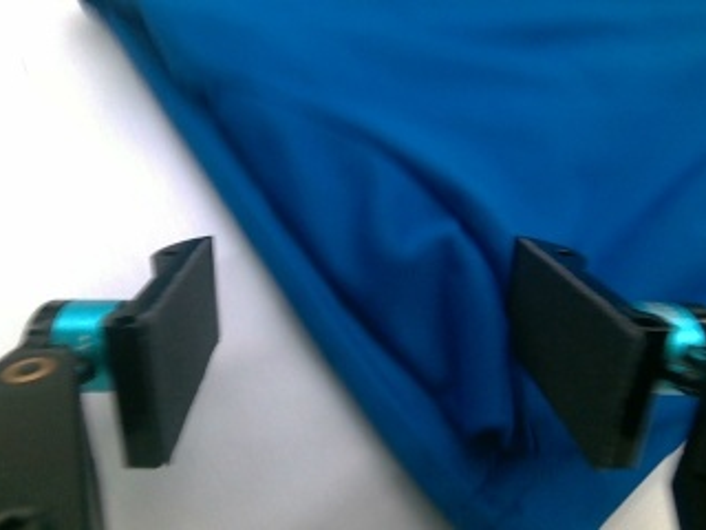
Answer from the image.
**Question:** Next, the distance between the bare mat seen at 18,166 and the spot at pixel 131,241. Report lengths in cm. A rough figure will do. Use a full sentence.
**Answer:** distance from the bare mat seen at 18,166 to the spot at pixel 131,241 is roughly 4 centimetres

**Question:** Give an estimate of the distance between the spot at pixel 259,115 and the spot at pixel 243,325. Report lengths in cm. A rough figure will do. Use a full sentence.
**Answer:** Between the spot at pixel 259,115 and the spot at pixel 243,325, the distance is 6 centimetres.

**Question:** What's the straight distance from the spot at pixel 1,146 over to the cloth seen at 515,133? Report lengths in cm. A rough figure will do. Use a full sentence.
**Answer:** The distance of the spot at pixel 1,146 from the cloth seen at 515,133 is about 16 centimetres.

